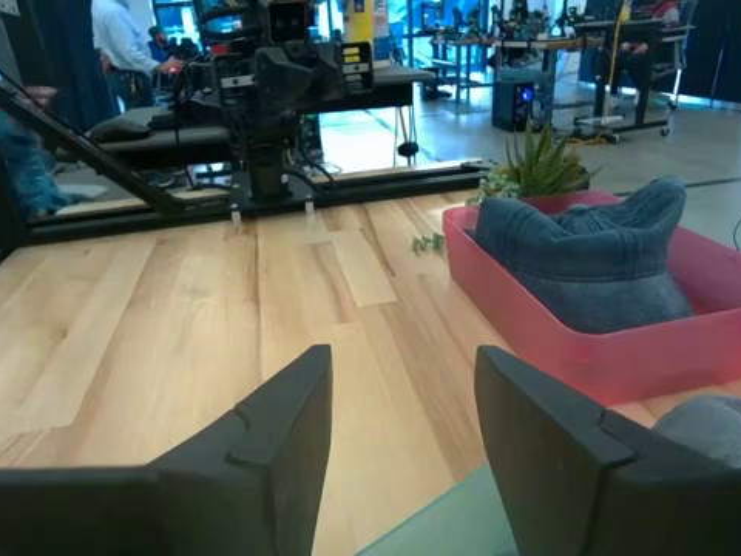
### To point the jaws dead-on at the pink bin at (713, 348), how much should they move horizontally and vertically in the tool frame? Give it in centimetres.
right: 22.2 and down: 10.2

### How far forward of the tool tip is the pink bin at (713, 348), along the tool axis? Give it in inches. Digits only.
7.8

